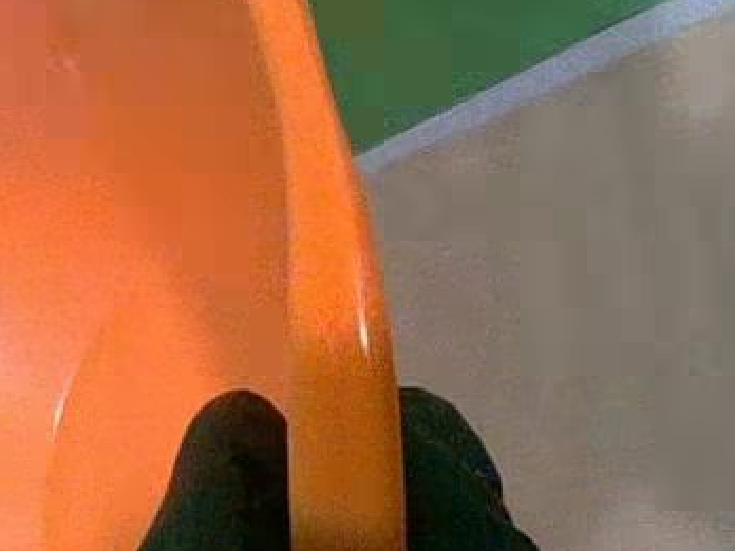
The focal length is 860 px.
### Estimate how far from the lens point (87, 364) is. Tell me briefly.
18.8 cm from the camera.

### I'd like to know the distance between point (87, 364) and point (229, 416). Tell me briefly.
That's roughly 12.0 cm.

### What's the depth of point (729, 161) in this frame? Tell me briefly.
Approximately 18.0 cm.

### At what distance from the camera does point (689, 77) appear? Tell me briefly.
It's roughly 19.0 cm from the lens.

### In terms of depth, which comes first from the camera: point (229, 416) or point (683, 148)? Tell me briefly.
Point (229, 416).

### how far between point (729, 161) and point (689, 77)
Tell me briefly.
It comes to 2.2 cm.

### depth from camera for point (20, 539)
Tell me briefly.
Somewhere near 19.0 cm.

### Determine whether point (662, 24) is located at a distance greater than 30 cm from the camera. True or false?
False

